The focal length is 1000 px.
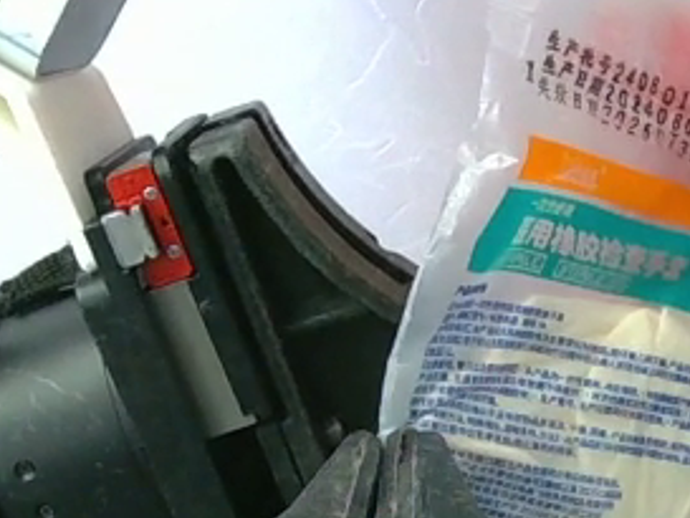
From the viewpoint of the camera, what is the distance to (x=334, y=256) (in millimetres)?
175

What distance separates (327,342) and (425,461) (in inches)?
2.40

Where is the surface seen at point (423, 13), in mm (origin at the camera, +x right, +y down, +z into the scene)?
(46, -140, 581)

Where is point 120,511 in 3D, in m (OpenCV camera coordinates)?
(-0.042, 0.047, 0.187)

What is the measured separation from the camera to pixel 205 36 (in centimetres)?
57.0

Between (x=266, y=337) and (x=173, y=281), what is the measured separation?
19mm

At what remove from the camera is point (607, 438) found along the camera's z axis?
0.149m

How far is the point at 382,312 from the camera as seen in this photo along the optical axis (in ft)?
0.585

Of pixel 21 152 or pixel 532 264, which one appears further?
pixel 21 152

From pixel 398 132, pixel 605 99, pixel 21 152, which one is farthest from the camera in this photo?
pixel 398 132

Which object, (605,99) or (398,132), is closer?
(605,99)

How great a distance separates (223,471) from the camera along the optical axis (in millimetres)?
174

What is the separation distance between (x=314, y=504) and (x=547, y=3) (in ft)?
0.250

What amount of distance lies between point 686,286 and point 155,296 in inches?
3.41

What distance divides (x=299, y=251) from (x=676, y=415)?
6.9cm

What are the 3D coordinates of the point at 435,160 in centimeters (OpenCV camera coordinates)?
(5.6, -5.9, 61.1)

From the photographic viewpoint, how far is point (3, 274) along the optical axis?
584 millimetres

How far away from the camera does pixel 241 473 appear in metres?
0.178

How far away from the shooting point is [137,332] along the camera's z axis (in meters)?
0.168

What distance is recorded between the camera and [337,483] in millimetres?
114

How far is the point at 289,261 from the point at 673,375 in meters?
0.069

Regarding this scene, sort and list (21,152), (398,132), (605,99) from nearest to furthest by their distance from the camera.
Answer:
(605,99), (21,152), (398,132)
